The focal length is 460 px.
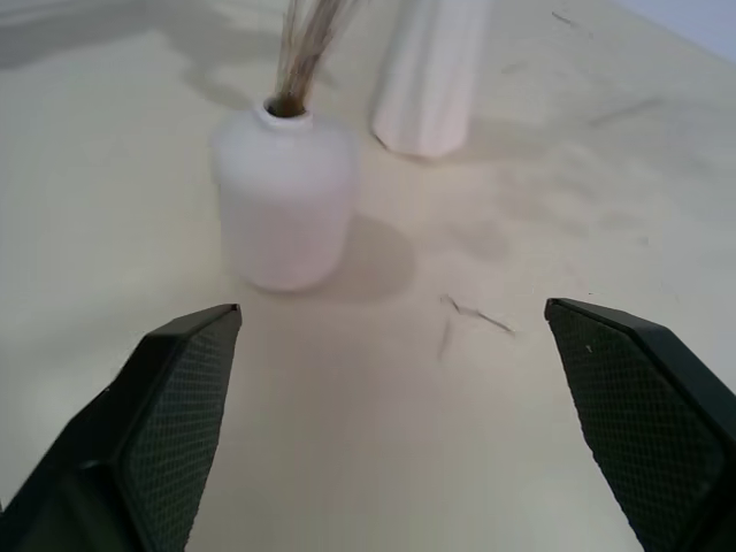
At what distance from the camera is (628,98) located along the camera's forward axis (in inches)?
18.26

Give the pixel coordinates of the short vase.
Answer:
(284, 196)

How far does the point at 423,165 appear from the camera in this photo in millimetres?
350

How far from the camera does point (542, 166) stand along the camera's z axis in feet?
1.209

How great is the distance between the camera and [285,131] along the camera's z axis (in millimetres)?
196

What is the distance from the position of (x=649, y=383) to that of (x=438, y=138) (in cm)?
29.1

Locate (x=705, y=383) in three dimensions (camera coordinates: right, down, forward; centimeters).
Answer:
(4.9, 1.6, 6.4)

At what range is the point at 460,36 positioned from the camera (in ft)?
0.941

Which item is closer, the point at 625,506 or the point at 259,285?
the point at 625,506

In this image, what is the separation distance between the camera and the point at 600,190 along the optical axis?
0.360 metres

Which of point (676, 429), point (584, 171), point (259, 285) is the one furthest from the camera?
point (584, 171)

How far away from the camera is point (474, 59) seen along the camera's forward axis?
0.998 ft

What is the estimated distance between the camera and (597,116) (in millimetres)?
431

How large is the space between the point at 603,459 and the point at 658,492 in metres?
0.015

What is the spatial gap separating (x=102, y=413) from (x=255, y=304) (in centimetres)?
19.3

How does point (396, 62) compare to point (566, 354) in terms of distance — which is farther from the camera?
point (396, 62)

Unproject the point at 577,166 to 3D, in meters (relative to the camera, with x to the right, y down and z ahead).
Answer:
(0.179, -0.089, 0.376)

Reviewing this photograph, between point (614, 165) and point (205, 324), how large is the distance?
0.401 meters
